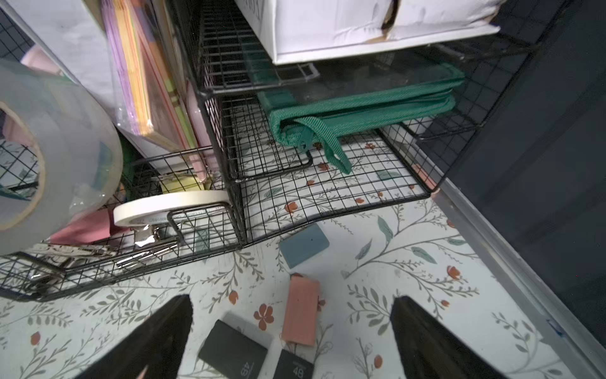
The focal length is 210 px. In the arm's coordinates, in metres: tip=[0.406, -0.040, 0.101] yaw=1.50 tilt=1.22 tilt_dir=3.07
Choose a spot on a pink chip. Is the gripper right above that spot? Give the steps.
Pink chip: pixel (301, 315)
Going straight down, the gripper lands at: (295, 343)
Gap right in the image ~ 0.005 m
Gap up in the image ~ 0.017 m
Image right, in the arm's axes = (cos(yaw), sin(yaw)) = (cos(1.50), sin(1.50)) = (0.071, 0.997)
Image up, in the arm's axes = (-sin(yaw), cos(yaw)) = (-0.997, 0.071)
Move = gap right * image right + gap up * image up = 0.005 * (0.071, 0.997) + 0.017 * (-0.997, 0.071) = (-0.017, 0.006) m
New position = tip + move = (0.406, -0.040) + (-0.017, 0.006) = (0.389, -0.034) m
Distance to move = sqrt((-0.017)**2 + 0.006**2) = 0.018 m
Lined up (within 0.02 m)? 0.018 < 0.02, so yes
